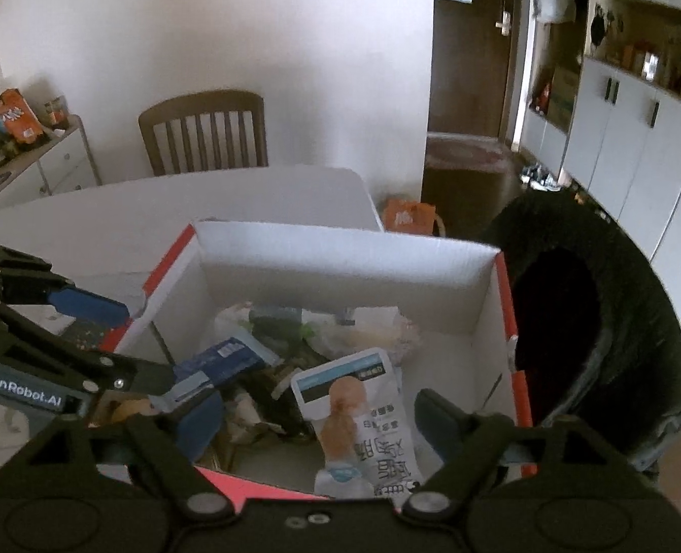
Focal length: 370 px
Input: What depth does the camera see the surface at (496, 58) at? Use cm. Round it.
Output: ~244 centimeters
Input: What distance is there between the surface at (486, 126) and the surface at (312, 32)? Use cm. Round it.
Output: ~228 centimeters
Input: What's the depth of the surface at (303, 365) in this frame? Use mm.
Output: ~263 millimeters
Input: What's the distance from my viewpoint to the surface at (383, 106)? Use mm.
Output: ~1217 millimeters
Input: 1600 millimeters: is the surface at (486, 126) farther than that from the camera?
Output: Yes
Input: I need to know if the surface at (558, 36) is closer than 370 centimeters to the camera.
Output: Yes
